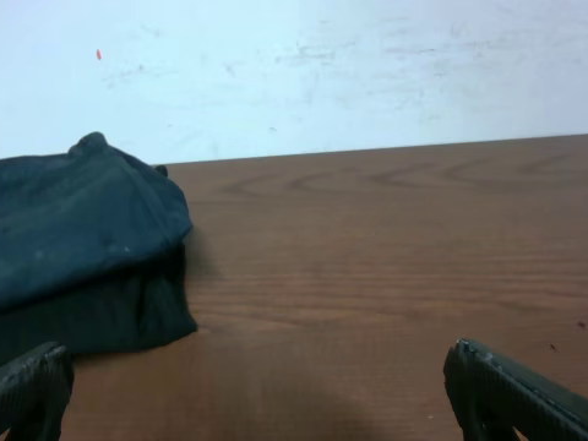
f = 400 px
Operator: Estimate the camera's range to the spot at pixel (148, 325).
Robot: ~28.9 cm
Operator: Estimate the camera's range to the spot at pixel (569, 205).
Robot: ~47.3 cm
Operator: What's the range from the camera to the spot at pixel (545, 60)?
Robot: ~57.5 cm
